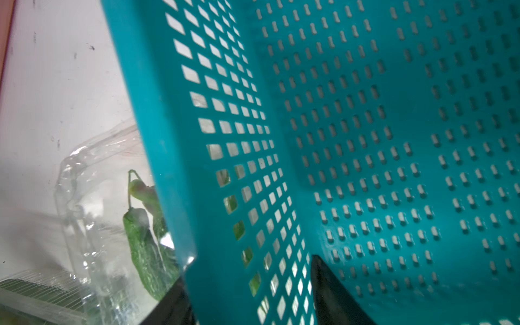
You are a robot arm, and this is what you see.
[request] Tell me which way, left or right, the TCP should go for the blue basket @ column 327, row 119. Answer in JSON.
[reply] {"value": "right"}
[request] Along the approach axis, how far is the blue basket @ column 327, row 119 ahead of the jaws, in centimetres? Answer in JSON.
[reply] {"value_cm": 7.9}
